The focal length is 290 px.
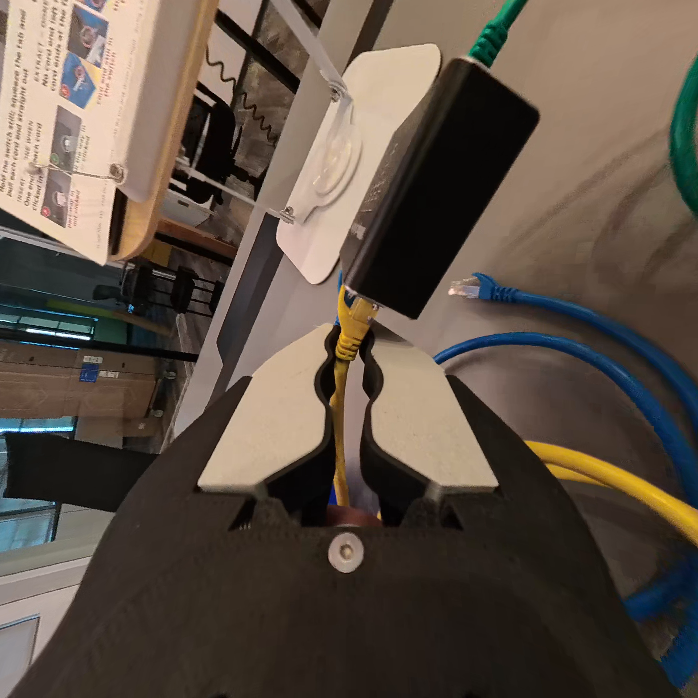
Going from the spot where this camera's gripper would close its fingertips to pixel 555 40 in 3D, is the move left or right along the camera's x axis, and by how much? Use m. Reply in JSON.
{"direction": "right", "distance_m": 0.121}

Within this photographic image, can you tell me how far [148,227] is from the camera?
0.758 feet

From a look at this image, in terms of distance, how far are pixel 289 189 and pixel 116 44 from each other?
23.3 cm

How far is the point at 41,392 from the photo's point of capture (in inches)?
111.04

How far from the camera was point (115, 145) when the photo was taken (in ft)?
0.65

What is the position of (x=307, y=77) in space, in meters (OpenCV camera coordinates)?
(-0.062, -0.398, 0.429)

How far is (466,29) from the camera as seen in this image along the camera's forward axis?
22.3 centimetres

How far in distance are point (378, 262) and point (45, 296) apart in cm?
529.8

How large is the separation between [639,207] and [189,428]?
0.20 metres

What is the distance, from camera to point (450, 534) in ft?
0.17

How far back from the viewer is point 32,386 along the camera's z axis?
275.9cm

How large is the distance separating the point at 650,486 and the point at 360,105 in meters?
0.37

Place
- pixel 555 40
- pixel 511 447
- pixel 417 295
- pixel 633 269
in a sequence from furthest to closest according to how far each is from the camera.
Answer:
pixel 555 40
pixel 633 269
pixel 417 295
pixel 511 447

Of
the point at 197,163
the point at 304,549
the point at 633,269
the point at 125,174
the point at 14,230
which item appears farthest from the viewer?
the point at 14,230

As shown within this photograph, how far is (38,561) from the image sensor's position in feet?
11.43

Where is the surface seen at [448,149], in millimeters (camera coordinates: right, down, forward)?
(26, -52, 76)

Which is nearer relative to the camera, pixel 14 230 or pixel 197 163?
pixel 197 163

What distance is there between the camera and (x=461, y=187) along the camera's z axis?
8.0cm

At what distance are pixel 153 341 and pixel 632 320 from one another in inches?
202.38

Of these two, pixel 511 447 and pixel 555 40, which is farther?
pixel 555 40

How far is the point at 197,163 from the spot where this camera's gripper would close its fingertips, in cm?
204.8

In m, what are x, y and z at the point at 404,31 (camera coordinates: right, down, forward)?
(0.053, -0.302, 0.278)

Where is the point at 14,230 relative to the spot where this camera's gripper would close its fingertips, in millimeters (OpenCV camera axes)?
(-3199, -1125, 2660)

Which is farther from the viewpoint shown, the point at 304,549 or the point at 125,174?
the point at 125,174

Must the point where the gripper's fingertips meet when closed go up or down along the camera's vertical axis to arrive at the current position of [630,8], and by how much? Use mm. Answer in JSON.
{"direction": "up", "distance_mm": 161}

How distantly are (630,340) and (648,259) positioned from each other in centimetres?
3.8

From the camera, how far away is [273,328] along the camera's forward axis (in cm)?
38.0
